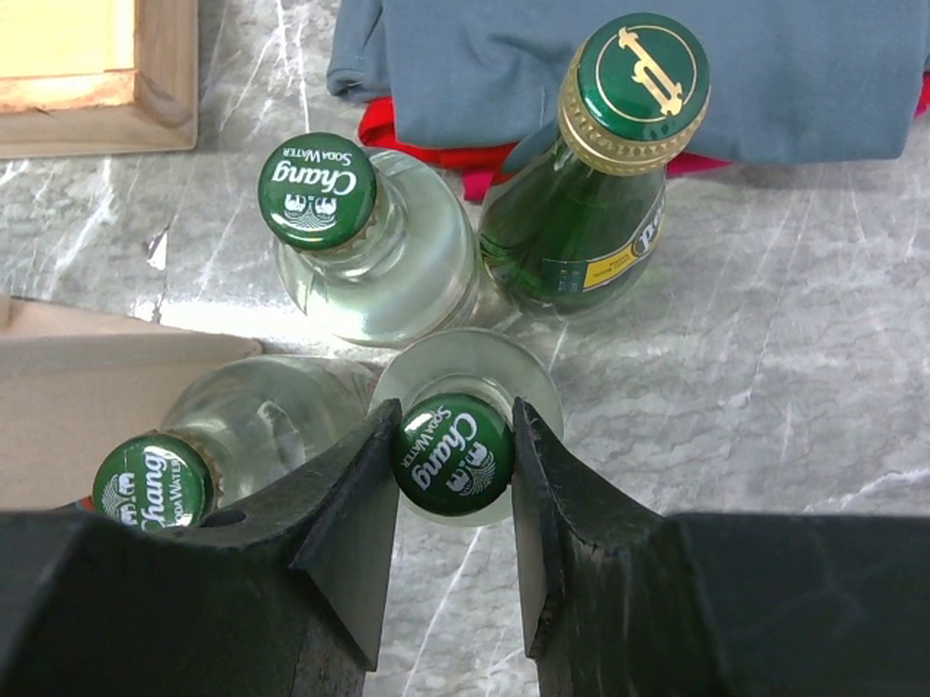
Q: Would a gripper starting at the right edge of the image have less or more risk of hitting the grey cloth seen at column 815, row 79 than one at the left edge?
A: More.
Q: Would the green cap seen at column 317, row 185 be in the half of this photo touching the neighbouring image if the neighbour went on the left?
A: Yes.
